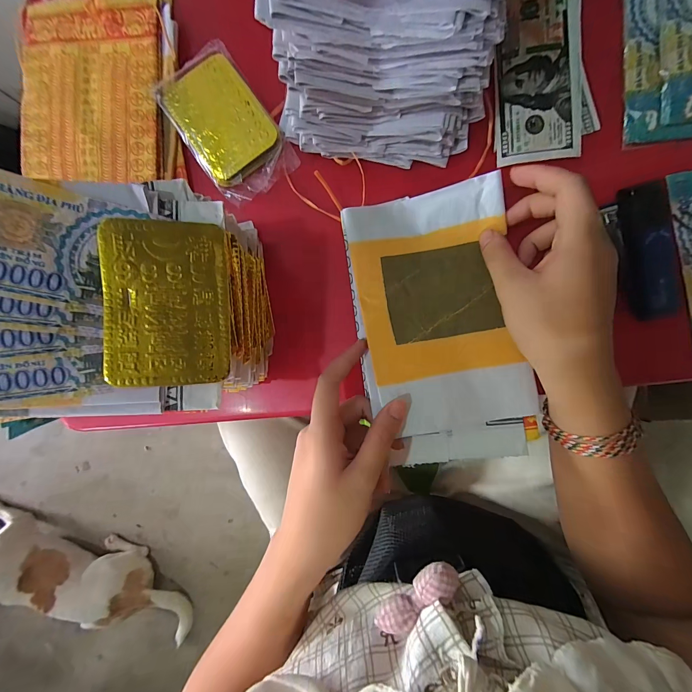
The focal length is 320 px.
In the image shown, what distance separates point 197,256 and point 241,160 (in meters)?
0.142

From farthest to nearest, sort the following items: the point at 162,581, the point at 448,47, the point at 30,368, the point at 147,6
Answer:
the point at 162,581 → the point at 147,6 → the point at 448,47 → the point at 30,368

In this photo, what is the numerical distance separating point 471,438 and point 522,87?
280 mm

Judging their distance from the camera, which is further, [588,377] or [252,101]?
[252,101]

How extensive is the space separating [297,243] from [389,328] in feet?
0.372

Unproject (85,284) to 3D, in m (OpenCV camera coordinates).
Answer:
(-0.142, -0.033, 0.173)

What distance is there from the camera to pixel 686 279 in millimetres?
239

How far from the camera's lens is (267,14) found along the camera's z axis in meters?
0.174

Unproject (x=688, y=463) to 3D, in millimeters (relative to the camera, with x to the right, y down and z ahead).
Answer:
(783, 269, 729)

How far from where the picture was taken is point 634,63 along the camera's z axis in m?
0.244

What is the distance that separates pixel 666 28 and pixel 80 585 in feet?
4.213

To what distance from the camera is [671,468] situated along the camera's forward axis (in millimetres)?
734

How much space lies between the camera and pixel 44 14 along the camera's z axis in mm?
288

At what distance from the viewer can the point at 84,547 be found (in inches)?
33.07

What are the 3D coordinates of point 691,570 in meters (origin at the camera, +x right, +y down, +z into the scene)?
(0.241, 0.157, 0.222)

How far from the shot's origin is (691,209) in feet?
0.790

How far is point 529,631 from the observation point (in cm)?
17.7

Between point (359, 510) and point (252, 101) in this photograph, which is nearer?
point (359, 510)

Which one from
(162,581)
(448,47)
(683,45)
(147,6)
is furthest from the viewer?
(162,581)

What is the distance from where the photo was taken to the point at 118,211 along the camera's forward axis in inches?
6.83

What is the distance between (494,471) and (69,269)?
418mm

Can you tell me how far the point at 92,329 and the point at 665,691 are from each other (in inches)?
13.10

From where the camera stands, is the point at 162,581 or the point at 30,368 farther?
the point at 162,581
